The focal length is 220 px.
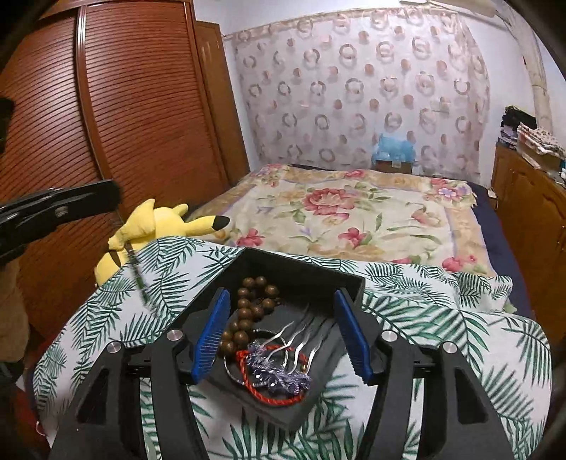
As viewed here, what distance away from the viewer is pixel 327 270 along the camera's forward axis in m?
0.179

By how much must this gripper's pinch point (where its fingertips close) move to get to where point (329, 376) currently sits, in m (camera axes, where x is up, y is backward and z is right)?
(-0.076, -0.020, 0.037)

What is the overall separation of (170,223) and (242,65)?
195.2cm

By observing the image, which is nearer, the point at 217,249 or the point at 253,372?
the point at 253,372

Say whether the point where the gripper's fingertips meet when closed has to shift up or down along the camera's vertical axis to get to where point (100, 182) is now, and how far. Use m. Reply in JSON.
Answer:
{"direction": "up", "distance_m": 0.068}

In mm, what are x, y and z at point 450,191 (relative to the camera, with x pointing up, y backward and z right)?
(249, -877, 890)

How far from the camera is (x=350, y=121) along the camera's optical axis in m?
1.622

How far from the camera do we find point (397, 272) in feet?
1.415

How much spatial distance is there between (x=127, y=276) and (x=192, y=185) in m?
0.903

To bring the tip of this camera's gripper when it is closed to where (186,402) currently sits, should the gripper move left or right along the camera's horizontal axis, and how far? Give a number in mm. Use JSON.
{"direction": "left", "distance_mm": 30}

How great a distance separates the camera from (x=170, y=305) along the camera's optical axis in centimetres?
25.4

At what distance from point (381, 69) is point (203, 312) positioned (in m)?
1.979

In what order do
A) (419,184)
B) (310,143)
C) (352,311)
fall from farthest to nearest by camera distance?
(310,143)
(419,184)
(352,311)

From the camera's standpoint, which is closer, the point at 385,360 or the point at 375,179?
the point at 385,360

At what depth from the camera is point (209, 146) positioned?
3.845 feet

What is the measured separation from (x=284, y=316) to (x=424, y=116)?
74.76 inches

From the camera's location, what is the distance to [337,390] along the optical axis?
14.3 cm

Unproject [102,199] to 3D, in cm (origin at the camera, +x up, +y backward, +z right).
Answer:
(2.2, -9.1, -10.2)

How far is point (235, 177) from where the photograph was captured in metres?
1.448

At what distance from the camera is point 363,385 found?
0.461ft

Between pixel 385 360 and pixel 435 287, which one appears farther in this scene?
pixel 435 287

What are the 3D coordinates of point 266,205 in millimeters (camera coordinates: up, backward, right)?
(163, -1065, -74)

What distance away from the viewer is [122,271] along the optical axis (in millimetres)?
335

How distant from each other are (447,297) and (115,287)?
625 millimetres

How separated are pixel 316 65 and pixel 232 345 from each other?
2040 mm

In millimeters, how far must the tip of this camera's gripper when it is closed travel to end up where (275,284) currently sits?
99

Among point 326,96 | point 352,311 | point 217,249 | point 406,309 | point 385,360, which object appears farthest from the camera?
point 326,96
